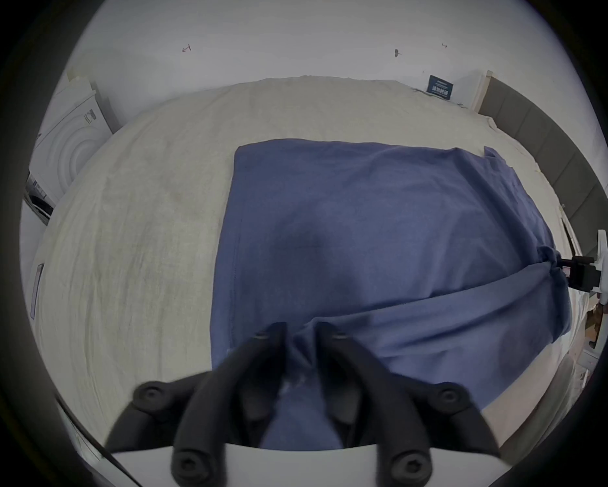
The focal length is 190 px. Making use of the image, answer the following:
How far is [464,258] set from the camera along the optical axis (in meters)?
0.14

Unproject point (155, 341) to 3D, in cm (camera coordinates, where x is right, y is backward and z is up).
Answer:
(-12.7, -11.1, -8.4)

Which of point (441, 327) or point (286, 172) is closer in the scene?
point (441, 327)

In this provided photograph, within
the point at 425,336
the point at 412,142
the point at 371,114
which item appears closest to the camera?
the point at 425,336

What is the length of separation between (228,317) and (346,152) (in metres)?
0.23

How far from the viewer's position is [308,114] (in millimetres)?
289

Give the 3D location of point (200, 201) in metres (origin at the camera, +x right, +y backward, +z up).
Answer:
(-0.115, -0.182, 0.047)

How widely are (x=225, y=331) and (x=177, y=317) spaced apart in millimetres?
48

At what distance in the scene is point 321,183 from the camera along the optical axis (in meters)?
0.19

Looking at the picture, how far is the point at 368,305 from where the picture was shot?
12.7 centimetres

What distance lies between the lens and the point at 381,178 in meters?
0.19

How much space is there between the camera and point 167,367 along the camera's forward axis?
0.10 metres

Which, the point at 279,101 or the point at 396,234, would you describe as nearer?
the point at 396,234

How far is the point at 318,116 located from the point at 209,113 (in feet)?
0.88

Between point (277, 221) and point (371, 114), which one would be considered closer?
point (277, 221)

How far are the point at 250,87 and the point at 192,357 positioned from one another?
0.71 metres

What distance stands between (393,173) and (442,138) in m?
0.24

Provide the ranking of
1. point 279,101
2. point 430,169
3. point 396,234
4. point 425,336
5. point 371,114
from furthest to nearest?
point 279,101, point 371,114, point 430,169, point 396,234, point 425,336

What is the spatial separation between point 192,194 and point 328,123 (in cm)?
23.8

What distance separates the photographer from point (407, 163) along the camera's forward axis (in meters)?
0.21

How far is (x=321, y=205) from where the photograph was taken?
0.17 metres

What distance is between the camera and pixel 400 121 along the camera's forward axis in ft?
0.97

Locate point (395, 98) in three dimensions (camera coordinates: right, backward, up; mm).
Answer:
(281, -404, 440)
